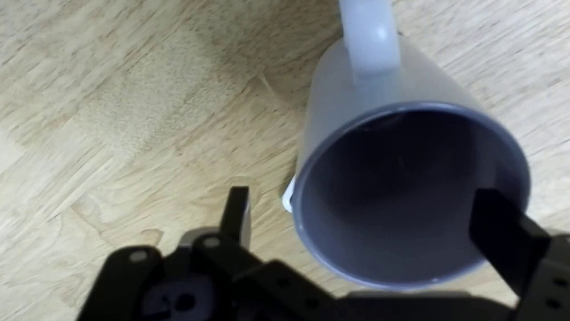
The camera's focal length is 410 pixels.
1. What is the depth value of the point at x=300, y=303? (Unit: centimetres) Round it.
9 cm.
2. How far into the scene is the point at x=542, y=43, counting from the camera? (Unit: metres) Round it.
0.24 m.
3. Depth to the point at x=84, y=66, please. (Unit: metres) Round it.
0.27 m.
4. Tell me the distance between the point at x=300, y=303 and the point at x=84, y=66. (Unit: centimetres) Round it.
25 cm.
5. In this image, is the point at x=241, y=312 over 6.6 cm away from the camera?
Yes.
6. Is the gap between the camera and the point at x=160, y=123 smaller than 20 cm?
No.
